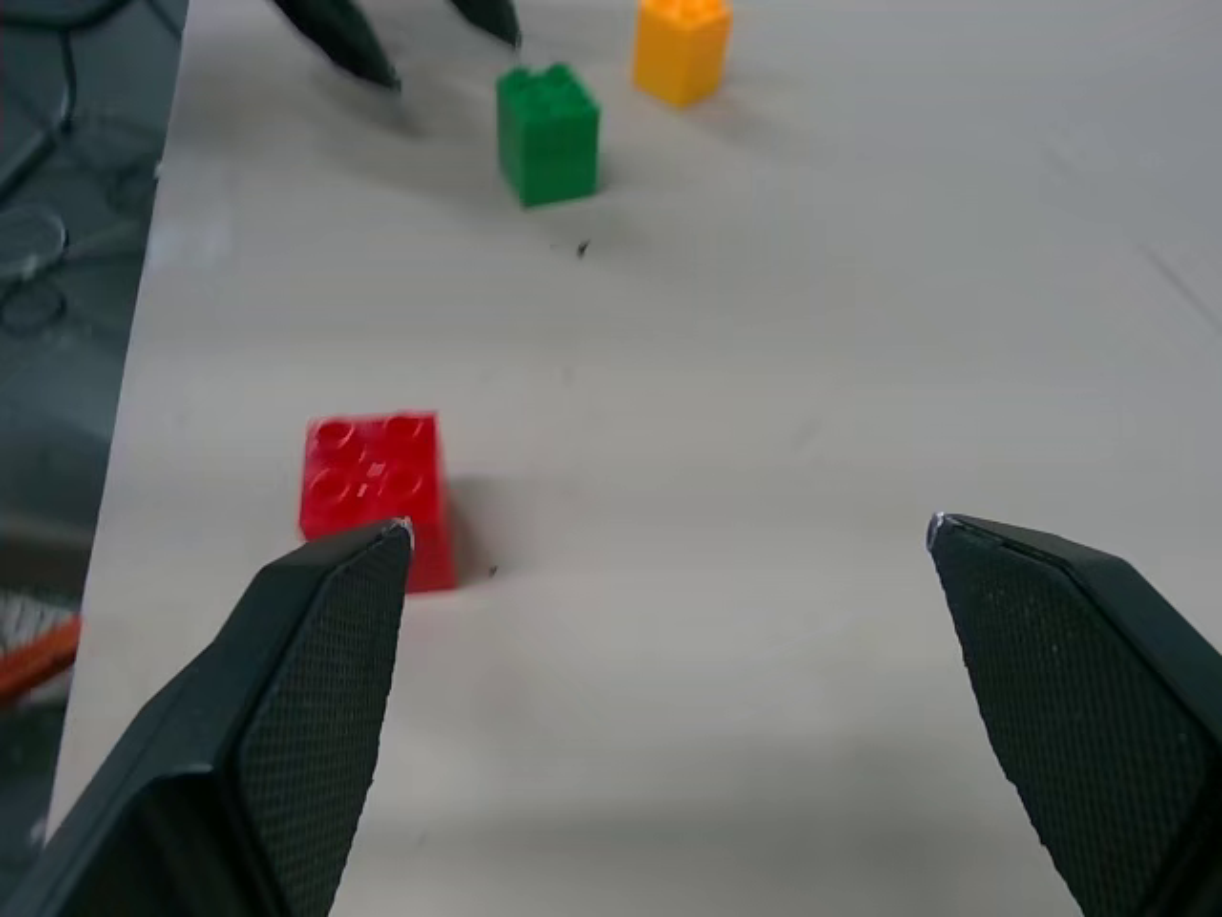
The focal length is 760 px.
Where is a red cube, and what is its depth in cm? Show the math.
Pixel: (375, 490)
Endpoints: (301, 513), (445, 499)
Apparent size = √((445 - 301)² + (513 - 499)²) = 145 px
True size ≈ 3.1 cm
Depth = focal length · true size / apparent size = 760 · 3.1 / 145 = 16.2 cm
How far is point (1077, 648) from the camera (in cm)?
7.1
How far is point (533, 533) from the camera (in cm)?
20.3
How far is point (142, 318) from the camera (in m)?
0.24
